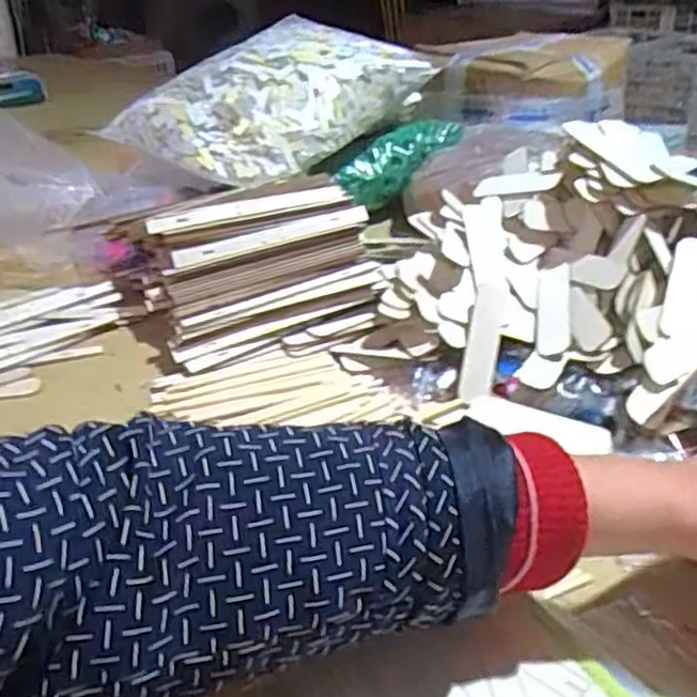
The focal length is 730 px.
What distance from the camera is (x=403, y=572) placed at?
0.994 ft

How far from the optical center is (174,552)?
27.4 centimetres

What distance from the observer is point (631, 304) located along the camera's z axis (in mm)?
588

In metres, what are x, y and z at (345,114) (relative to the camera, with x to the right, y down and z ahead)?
(-0.003, -0.275, 0.839)

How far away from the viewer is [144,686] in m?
0.269

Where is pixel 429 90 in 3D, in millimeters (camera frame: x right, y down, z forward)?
(118, -379, 1048)

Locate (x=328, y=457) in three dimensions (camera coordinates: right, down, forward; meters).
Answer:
(-0.009, 0.046, 0.315)

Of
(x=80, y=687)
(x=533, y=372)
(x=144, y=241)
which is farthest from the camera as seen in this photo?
(x=144, y=241)

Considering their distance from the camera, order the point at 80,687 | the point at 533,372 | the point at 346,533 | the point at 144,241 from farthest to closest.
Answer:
the point at 144,241 > the point at 533,372 > the point at 346,533 > the point at 80,687

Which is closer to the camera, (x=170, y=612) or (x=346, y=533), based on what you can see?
(x=170, y=612)

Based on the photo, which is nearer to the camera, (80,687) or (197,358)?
(80,687)

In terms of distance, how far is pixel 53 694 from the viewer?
9.93 inches

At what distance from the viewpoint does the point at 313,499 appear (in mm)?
302

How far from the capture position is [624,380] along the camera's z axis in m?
0.562

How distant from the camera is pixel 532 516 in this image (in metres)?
0.324

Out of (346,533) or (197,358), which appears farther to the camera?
(197,358)

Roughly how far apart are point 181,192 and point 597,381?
492mm

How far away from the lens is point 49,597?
24.9 centimetres

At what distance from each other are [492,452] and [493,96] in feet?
2.607

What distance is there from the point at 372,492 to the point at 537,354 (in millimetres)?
324

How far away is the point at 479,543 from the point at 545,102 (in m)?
0.857

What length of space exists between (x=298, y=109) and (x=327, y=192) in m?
0.162

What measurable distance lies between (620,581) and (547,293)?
0.261 meters
